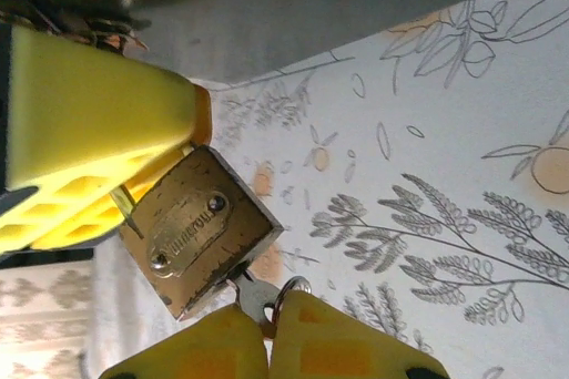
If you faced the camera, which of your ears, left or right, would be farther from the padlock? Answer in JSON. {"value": "left"}
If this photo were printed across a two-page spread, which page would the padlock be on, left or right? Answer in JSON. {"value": "left"}
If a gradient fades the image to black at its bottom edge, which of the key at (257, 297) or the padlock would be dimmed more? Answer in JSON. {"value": "the key"}
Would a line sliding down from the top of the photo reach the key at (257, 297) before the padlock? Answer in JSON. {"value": "no"}
